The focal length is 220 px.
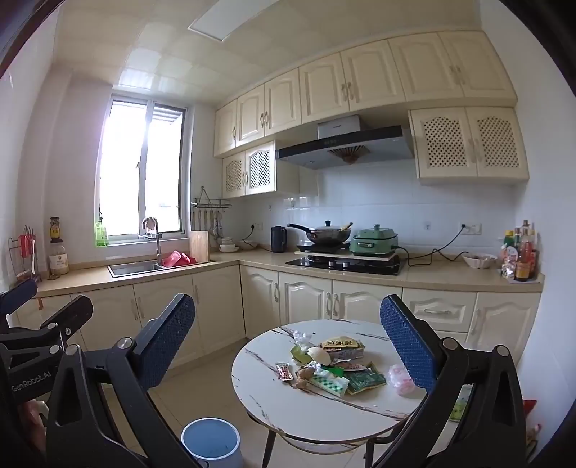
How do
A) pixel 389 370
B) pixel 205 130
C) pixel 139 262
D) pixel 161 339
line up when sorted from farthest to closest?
1. pixel 205 130
2. pixel 139 262
3. pixel 389 370
4. pixel 161 339

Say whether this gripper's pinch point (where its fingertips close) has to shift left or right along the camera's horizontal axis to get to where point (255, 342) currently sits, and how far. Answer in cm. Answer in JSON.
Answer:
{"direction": "left", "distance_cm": 9.8}

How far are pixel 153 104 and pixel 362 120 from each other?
196.5 centimetres

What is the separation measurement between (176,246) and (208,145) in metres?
1.072

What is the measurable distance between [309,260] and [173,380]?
1.319 m

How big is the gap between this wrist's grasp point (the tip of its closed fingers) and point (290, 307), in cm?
136.3

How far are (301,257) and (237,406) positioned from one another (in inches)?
46.41

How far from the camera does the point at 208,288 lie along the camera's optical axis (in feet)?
4.837

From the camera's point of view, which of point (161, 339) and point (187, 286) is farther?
point (187, 286)

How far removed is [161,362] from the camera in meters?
0.071

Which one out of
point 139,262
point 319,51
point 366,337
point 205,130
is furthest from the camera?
point 205,130

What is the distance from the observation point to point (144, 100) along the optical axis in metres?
1.598

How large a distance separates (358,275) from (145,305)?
124.9 cm

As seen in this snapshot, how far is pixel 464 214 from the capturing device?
114.6 centimetres

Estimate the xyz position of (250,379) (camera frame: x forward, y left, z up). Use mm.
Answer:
(461, 88, -367)

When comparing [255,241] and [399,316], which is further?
[255,241]

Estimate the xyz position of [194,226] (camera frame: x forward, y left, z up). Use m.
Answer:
(1.968, 0.858, 0.045)

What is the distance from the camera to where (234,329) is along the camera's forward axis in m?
1.652

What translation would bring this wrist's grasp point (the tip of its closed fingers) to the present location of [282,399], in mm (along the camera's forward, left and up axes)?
(259, 8, -334)

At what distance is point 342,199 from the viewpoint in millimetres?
1733

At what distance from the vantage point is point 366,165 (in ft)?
5.200

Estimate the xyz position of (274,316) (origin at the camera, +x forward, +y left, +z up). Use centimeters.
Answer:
(151.3, 8.0, -60.5)

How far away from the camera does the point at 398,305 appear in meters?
0.097

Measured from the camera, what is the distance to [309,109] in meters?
1.341

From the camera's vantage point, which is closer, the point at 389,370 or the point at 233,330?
the point at 389,370

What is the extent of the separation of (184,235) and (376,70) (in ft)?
6.734

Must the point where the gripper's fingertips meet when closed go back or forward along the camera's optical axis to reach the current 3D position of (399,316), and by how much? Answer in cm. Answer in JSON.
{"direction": "back", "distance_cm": 3.8}
